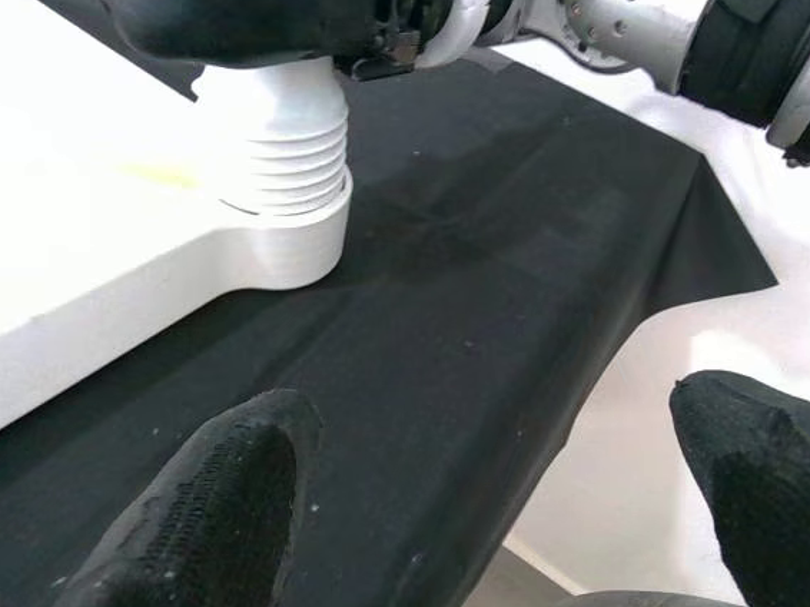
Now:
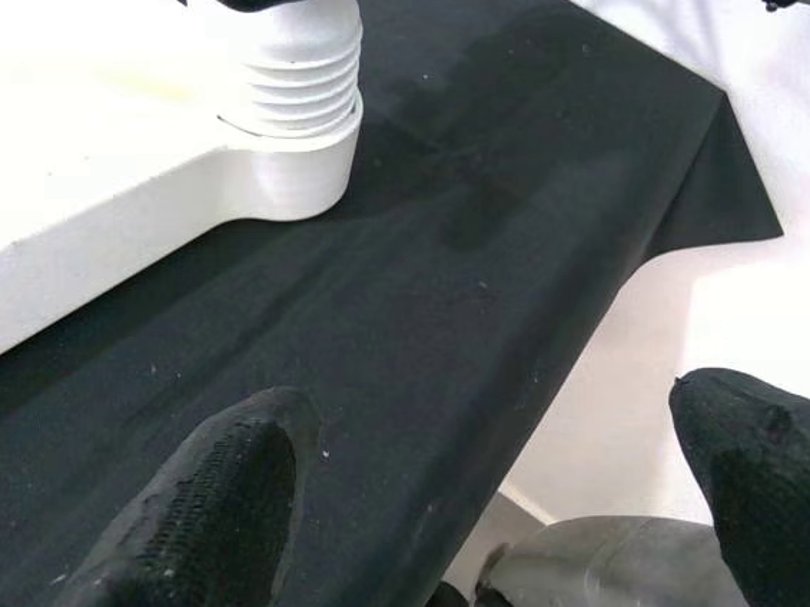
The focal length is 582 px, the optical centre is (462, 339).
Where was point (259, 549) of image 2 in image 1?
on the gripper
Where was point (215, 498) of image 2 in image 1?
on the gripper
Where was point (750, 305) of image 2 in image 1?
[752, 360]
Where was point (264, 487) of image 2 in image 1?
on the gripper
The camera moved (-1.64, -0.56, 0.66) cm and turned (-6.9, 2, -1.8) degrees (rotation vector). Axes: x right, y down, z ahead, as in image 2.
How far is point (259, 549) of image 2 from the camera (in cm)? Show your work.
In image 1: it moves with the camera, so can't triangulate
Depth ≈ 7.3 cm
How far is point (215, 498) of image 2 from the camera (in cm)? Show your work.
In image 1: it moves with the camera, so can't triangulate
Depth ≈ 7.0 cm
